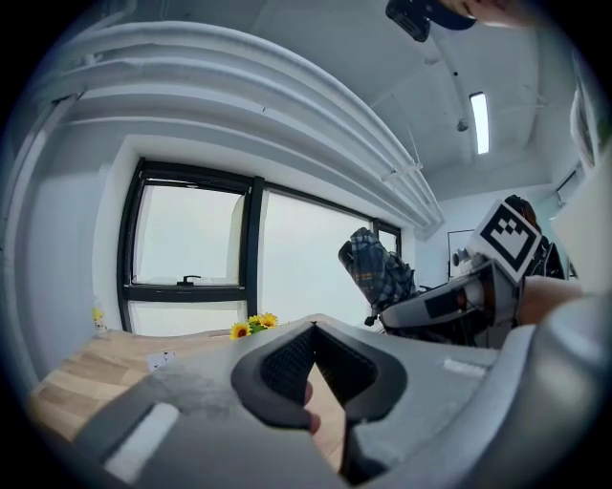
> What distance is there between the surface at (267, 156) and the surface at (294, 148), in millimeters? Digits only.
243
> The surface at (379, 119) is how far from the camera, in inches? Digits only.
26.9
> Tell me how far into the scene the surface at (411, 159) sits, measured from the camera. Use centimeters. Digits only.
97.9
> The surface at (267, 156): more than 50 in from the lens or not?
Nope
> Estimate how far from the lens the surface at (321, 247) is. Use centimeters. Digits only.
143.6
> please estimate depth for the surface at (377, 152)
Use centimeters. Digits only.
99.2
